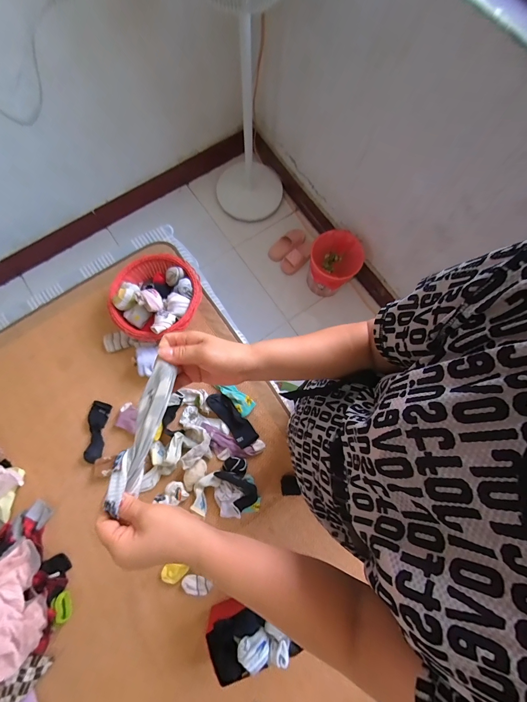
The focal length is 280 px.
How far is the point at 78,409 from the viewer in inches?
35.22

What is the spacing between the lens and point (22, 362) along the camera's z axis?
3.002 feet

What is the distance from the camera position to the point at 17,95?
37.08 inches

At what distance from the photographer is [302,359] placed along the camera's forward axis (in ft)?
1.274

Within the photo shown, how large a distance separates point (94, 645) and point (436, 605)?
40.49 inches

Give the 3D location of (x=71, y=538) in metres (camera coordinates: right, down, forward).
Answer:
(-0.556, 0.544, 0.815)

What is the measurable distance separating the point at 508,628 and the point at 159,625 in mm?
972

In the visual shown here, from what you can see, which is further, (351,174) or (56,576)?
(351,174)

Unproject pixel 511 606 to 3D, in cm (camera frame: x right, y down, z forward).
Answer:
(15.0, 15.4, 17.0)

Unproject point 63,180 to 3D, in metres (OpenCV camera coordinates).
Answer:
(-0.884, -0.755, 1.246)

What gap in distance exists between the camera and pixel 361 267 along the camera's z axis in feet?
4.275

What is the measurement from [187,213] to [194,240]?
0.518 ft

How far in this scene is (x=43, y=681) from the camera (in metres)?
0.735

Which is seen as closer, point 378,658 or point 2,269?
point 378,658

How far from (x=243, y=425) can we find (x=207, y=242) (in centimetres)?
107.1

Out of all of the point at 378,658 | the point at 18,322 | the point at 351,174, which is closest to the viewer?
the point at 378,658

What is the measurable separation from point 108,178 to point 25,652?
5.652 ft

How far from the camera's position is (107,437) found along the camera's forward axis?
0.873 meters

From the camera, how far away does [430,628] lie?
0.191m

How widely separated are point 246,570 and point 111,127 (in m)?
1.606

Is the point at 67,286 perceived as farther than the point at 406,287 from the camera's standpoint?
No

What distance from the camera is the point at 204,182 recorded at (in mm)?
1562

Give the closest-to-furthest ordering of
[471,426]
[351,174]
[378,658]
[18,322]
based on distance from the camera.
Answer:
[471,426] → [378,658] → [18,322] → [351,174]
